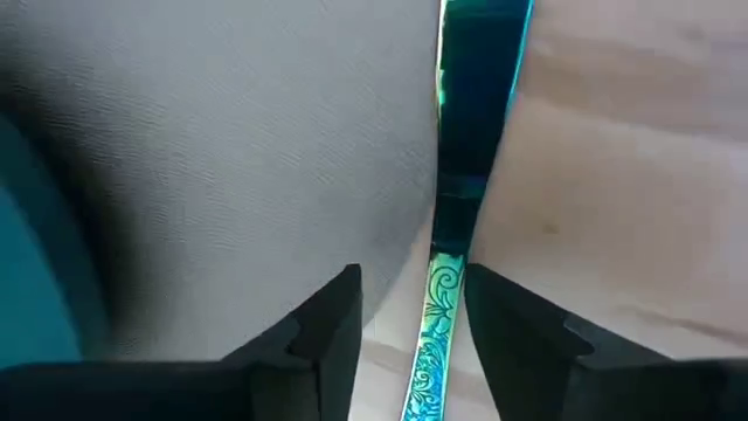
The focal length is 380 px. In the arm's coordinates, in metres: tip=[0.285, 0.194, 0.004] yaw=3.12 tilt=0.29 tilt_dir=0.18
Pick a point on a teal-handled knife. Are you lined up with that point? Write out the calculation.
Teal-handled knife: at (450, 247)
Going straight down, the gripper lands at: (420, 258)
Error right in the picture ≈ 0.009 m
Error up in the picture ≈ 0.005 m
Picture right, in the arm's axes = (cos(yaw), sin(yaw)) = (cos(3.12), sin(3.12)) = (-1.000, 0.022)
Picture up, in the arm's axes = (-sin(yaw), cos(yaw)) = (-0.022, -1.000)
Move = error right × picture right + error up × picture up = 0.009 × (-1.000, 0.022) + 0.005 × (-0.022, -1.000) = (-0.009, -0.005) m
New position = tip + move = (0.285, 0.194) + (-0.009, -0.005) = (0.276, 0.189) m
Length of the move = √((-0.009)² + (-0.005)²) = 0.010 m
Lined up (within 0.02 m)? 0.010 < 0.02, so yes
